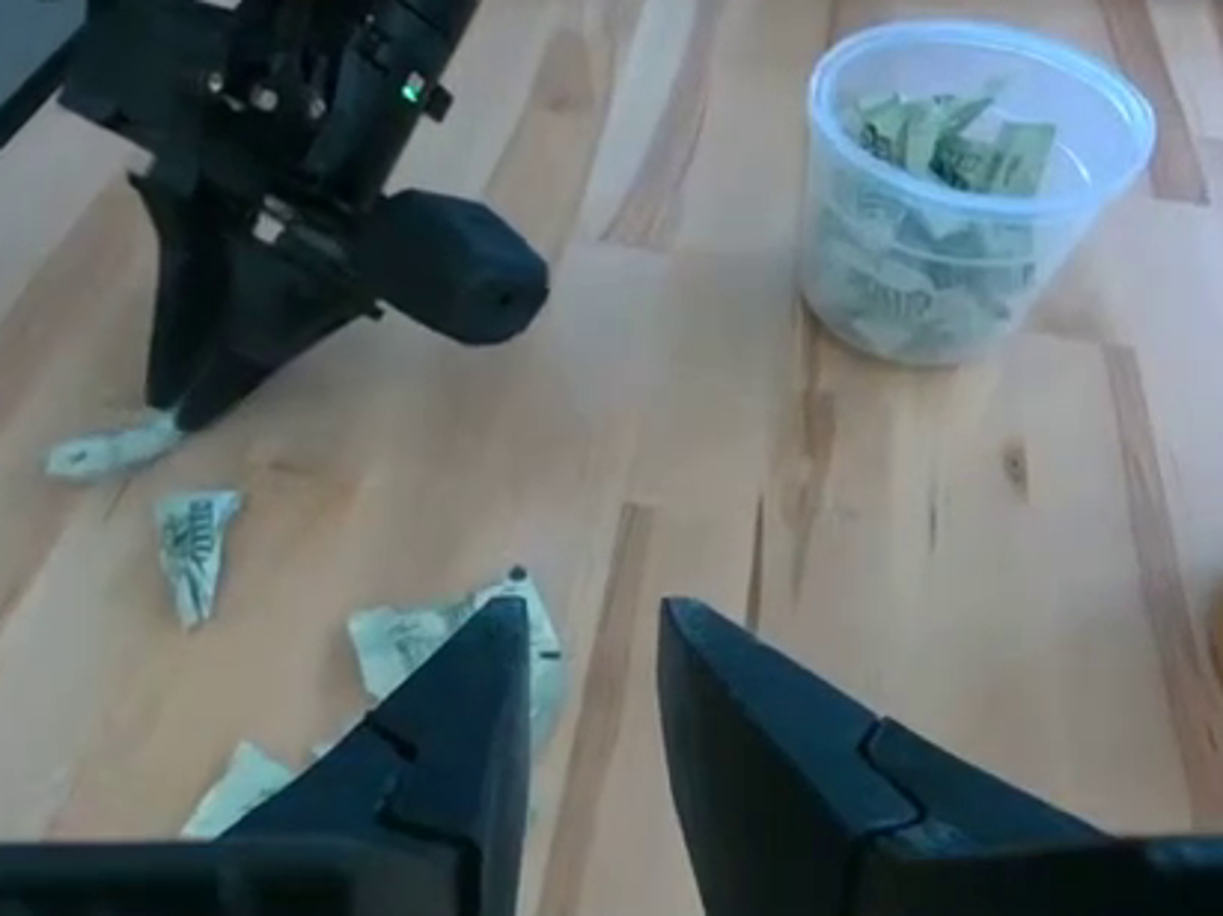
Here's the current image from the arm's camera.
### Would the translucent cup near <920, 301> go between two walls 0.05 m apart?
no

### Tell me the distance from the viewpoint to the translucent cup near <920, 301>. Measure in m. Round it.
0.31 m from the camera.

